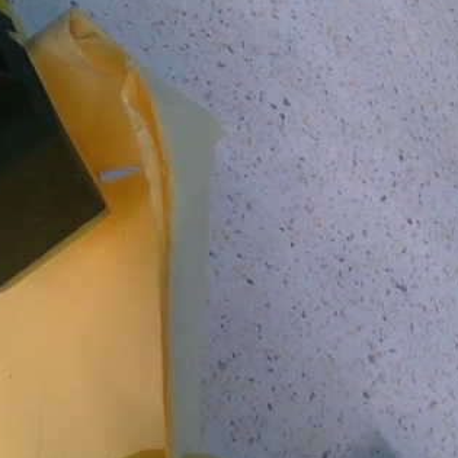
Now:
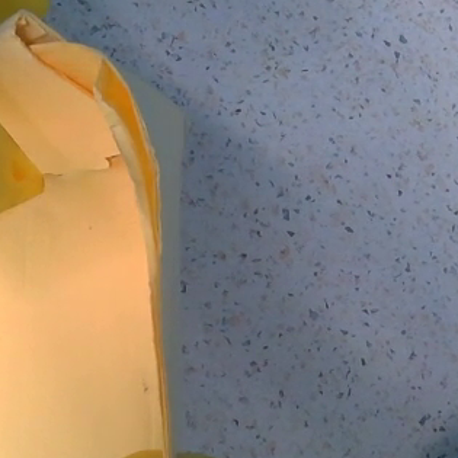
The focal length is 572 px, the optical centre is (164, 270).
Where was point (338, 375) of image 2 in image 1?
[247, 422]
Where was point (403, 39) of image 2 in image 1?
[287, 103]
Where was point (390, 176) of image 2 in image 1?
[283, 229]
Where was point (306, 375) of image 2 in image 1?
[218, 425]
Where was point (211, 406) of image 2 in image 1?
out of view
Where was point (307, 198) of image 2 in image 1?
[210, 254]
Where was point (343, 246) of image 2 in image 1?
[245, 297]
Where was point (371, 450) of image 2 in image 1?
out of view
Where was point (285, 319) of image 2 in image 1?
[197, 372]
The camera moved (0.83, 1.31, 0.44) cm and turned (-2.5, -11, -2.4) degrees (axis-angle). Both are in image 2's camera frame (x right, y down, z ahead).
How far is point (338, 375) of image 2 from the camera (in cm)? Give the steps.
Match in image 1: (247, 422)
Lens distortion: small
With the camera's turn undone = (247, 422) rotated by (2.5, 11, 2.4) degrees = (356, 408)
Shift in y = 408 - 375 = 33 px
Pixels from centre = 408 - 270 = 138 px
Depth = (focal length * move down - pixels from centre * move ahead) / shift = (572 * 1.31 - 138 * 0.44) / 33 = (749.32 - 60.72) / 33 = 688.6 / 33 = 20.9 cm
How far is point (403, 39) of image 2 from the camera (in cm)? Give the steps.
Match in image 1: (287, 103)
Lens distortion: small
With the camera's turn undone = (287, 103) rotated by (2.5, 11, 2.4) degrees = (419, 72)
Shift in y = 72 - 39 = 33 px
Pixels from centre = 72 - 270 = -198 px
Depth = (focal length * move down - pixels from centre * move ahead) / shift = (572 * 1.31 - (-198) * 0.44) / 33 = (749.32 - (-87.12)) / 33 = 836.44 / 33 = 25.3 cm
